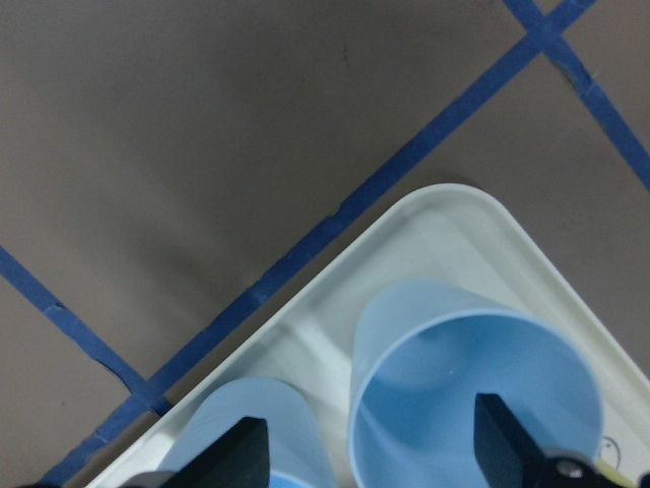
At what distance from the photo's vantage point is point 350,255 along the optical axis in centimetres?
20.9

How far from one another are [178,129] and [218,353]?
0.101 m

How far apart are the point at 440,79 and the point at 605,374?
0.529 ft

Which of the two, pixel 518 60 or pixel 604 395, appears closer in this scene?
pixel 518 60

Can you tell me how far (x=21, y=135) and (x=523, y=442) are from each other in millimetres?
216

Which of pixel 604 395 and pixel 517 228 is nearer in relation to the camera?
pixel 517 228

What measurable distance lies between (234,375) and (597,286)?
0.176 metres

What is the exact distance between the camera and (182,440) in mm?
166

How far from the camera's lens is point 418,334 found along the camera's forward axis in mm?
215

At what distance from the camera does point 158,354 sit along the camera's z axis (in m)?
0.215

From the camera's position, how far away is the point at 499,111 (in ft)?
0.678

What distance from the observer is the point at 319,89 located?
201 millimetres

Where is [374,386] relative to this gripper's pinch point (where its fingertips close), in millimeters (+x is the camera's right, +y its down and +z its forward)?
(8, 5, 50)

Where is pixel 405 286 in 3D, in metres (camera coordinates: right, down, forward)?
(0.035, 0.018, 0.211)

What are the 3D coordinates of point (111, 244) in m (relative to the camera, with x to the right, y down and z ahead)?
(-0.095, -0.001, 0.206)

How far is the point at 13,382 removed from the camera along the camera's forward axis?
0.213 metres

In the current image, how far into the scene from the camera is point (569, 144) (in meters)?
0.211

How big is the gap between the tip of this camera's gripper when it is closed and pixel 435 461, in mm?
42

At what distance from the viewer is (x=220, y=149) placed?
20.2cm

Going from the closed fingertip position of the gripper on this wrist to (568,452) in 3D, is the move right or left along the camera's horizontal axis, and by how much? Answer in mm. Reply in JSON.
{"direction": "right", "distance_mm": 52}

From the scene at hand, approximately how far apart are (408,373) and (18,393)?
0.587ft

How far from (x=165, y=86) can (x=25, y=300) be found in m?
0.112

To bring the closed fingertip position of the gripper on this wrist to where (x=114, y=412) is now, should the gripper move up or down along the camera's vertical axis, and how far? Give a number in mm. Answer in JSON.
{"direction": "down", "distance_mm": 20}

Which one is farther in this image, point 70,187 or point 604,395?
point 604,395

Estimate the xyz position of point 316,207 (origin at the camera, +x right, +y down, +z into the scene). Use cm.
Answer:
(-0.5, -1.7, 20.9)
